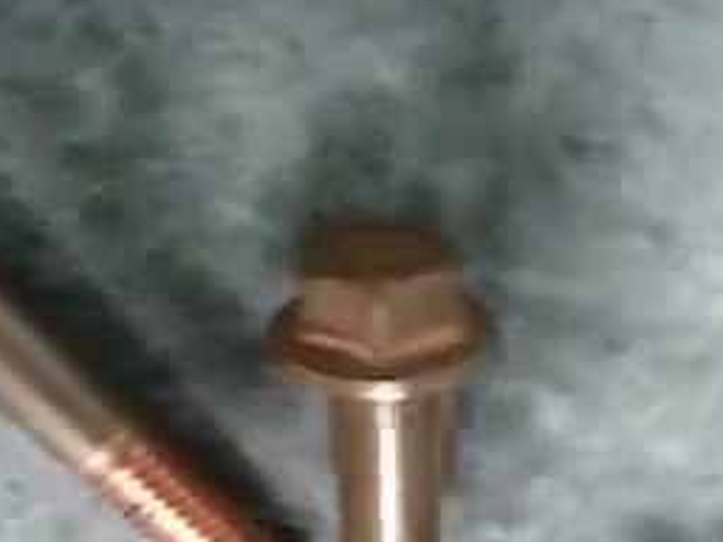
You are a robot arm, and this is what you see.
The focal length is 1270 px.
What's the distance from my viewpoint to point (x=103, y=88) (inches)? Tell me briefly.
Around 4.4 in.
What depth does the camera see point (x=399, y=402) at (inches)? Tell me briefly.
It's roughly 4.5 in from the lens.
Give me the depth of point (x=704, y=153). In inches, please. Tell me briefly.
Depth: 4.5 in.
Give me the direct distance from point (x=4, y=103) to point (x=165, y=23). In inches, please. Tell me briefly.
My estimate is 0.6 in.
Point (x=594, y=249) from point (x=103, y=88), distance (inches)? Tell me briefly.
Straight line: 1.8 in.
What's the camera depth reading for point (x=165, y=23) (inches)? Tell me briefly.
Looks like 4.4 in.
